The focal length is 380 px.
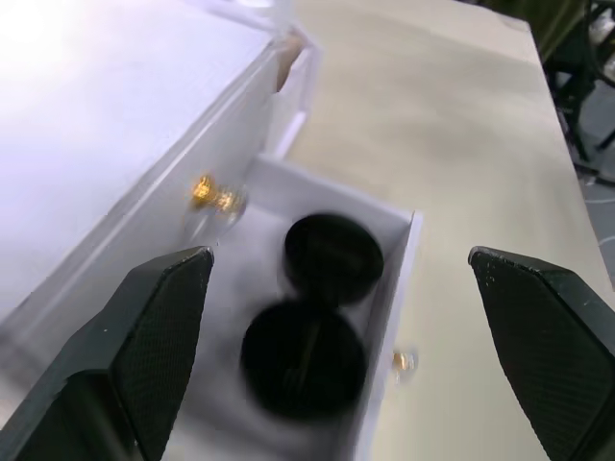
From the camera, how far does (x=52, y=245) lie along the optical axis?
0.294ft

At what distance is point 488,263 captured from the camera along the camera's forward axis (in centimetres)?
9.2

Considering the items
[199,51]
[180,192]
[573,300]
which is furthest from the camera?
[199,51]

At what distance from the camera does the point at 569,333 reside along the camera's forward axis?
0.210ft

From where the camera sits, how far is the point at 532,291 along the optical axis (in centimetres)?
7.4

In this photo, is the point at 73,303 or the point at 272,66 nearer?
the point at 73,303

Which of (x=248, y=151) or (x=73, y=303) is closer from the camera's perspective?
(x=73, y=303)

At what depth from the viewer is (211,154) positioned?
0.141 meters

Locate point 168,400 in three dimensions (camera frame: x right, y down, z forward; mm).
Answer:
(-26, 33, 71)

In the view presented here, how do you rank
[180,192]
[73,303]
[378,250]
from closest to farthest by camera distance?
1. [73,303]
2. [180,192]
3. [378,250]

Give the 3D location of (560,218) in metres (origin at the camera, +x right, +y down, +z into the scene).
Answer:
(0.209, -0.007, 0.307)

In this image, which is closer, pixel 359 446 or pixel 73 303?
pixel 73 303

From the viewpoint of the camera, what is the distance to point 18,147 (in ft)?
0.357

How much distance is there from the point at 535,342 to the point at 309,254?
0.422 ft

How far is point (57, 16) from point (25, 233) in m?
0.120

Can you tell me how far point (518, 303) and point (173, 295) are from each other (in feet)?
0.235

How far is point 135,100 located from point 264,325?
0.102 m

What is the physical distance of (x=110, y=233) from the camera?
0.315 feet

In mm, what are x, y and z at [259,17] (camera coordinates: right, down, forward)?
(-22, -98, 176)

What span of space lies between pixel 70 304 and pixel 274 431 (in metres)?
0.114

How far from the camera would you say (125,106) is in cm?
12.9

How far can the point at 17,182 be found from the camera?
3.95 inches

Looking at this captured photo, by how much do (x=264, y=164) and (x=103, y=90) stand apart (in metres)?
0.095
